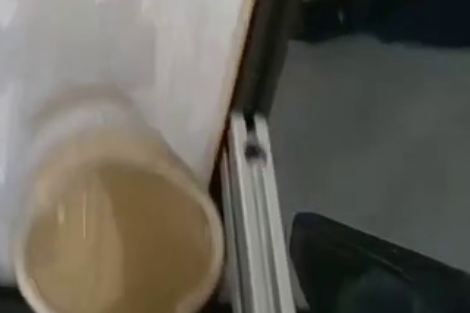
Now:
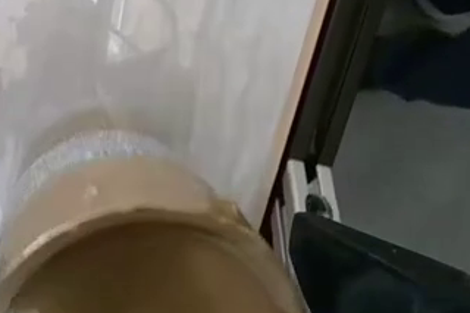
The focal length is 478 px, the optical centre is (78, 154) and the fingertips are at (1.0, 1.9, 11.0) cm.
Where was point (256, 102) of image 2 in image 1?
[207, 51]
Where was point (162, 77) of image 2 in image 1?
[131, 29]
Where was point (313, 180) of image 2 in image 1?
[251, 129]
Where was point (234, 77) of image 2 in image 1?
[190, 25]
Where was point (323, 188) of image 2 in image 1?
[260, 136]
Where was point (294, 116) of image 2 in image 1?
[239, 67]
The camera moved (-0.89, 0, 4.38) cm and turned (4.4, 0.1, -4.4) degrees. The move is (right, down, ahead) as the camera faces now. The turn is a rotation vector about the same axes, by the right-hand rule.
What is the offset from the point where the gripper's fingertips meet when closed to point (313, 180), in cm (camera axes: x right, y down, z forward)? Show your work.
In image 1: (251, 129)
Lens distortion: small
Corrected for the turn = (251, 129) rotated by (-4.4, -0.1, 4.4) degrees = (250, 179)
Parallax in x = 250 - 313 = -63 px
Pixels from centre = 250 - 78 = 172 px
Depth = (focal length * move right - pixels from centre * move ahead) / parallax = (478 * (-0.89) - 172 * 4.38) / (-63) = (-425.42 - 753.36) / (-63) = -1178.78 / (-63) = 18.7 cm
Right of the camera = (x - centre x) * depth / focal length = (313 - 78) * 18.7 / 478 = 9.2 cm
Down from the camera = (y - centre y) * depth / focal length = (180 - 154) * 18.7 / 478 = 1.0 cm
From the fingertips = (right, down, depth) - fingertips = (9.2, 1.0, 18.7) - (1.0, 1.9, 11.0) = (8.2, -0.9, 7.7) cm
Between the fingers? no
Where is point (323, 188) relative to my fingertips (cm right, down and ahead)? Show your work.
In image 1: (260, 136)
Lens distortion: small
Corrected for the turn = (260, 136) rotated by (-4.4, -0.1, 4.4) degrees = (259, 187)
Parallax in x = 259 - 323 = -64 px
Pixels from centre = 259 - 78 = 181 px
Depth = (focal length * move right - pixels from centre * move ahead) / parallax = (478 * (-0.89) - 181 * 4.38) / (-64) = (-425.42 - 792.78) / (-64) = -1218.2 / (-64) = 19.0 cm
Right of the camera = (x - centre x) * depth / focal length = (323 - 78) * 19.0 / 478 = 9.7 cm
Down from the camera = (y - centre y) * depth / focal length = (188 - 154) * 19.0 / 478 = 1.4 cm
From the fingertips = (right, down, depth) - fingertips = (9.7, 1.4, 19.0) - (1.0, 1.9, 11.0) = (8.7, -0.5, 8.0) cm
Between the fingers? no
